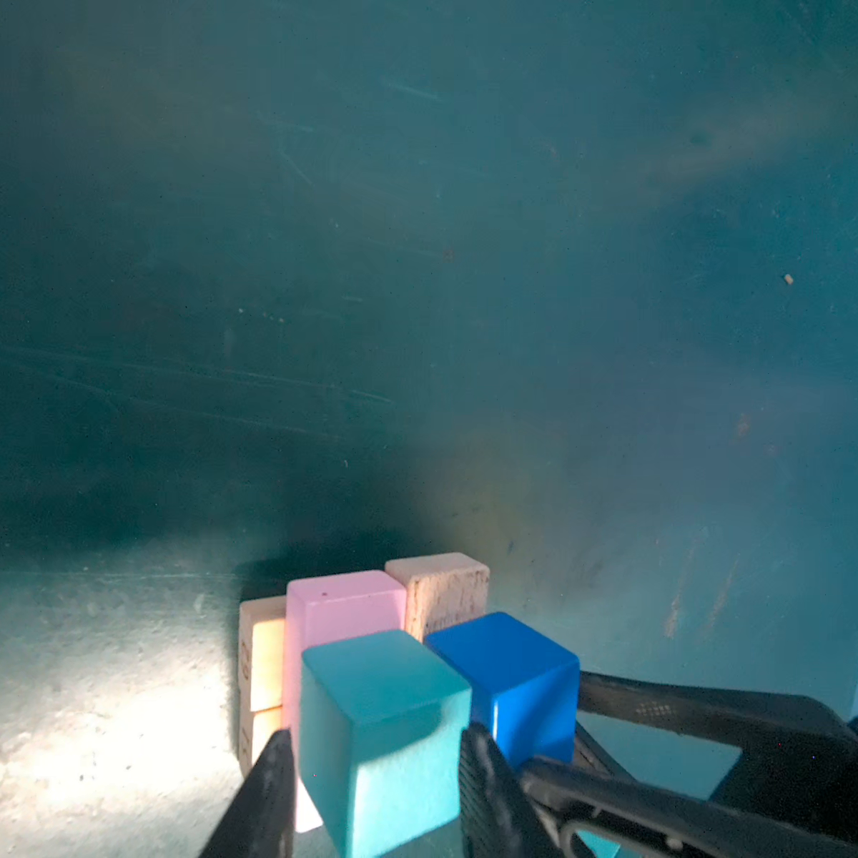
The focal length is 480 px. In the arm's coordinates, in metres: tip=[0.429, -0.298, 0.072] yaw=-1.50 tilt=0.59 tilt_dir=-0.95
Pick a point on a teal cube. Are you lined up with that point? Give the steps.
Teal cube: pixel (382, 695)
Where the gripper would land: (364, 732)
Error right in the picture ≈ 0.007 m
Error up in the picture ≈ 0.002 m
Picture right, in the arm's axes = (cos(yaw), sin(yaw)) = (cos(-1.50), sin(-1.50)) = (0.071, -0.997)
Picture up, in the arm's axes = (-sin(yaw), cos(yaw)) = (0.997, 0.071)
Move = error right × picture right + error up × picture up = 0.007 × (0.071, -0.997) + 0.002 × (0.997, 0.071) = (0.002, -0.007) m
New position = tip + move = (0.429, -0.298) + (0.002, -0.007) = (0.431, -0.305) m
Length of the move = √(0.002² + (-0.007)²) = 0.007 m
Lined up (within 0.02 m)? 0.007 < 0.02, so yes
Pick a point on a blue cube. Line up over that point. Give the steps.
Blue cube: pixel (521, 671)
Where the gripper would land: (364, 732)
Error right in the picture ≈ 0.047 m
Error up in the picture ≈ -0.003 m
Picture right, in the arm's axes = (cos(yaw), sin(yaw)) = (cos(-1.50), sin(-1.50)) = (0.071, -0.997)
Picture up, in the arm's axes = (-sin(yaw), cos(yaw)) = (0.997, 0.071)
Move = error right × picture right + error up × picture up = 0.047 × (0.071, -0.997) + (-0.003) × (0.997, 0.071) = (0.000, -0.047) m
New position = tip + move = (0.429, -0.298) + (0.000, -0.047) = (0.429, -0.345) m
Length of the move = √(0.000² + (-0.047)²) = 0.047 m
Lined up to begin with (within 0.02 m)? 0.047 ≥ 0.02, so no
